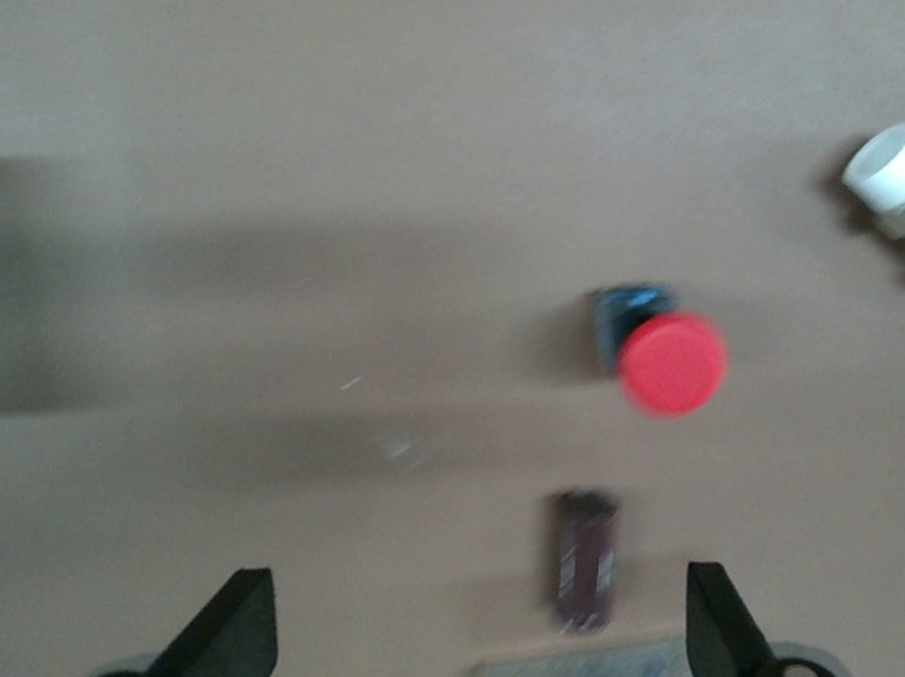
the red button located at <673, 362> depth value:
26 cm.
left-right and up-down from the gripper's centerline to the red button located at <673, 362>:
Right by 6 cm and up by 4 cm.
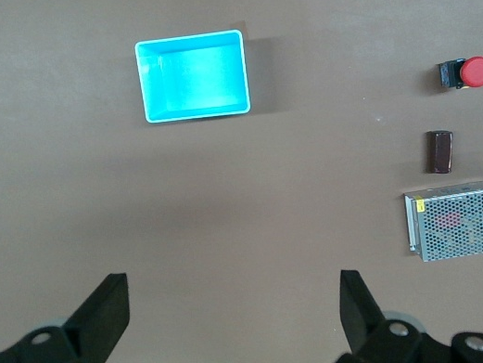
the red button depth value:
45 cm.
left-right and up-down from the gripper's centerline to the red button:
Right by 29 cm and up by 13 cm.
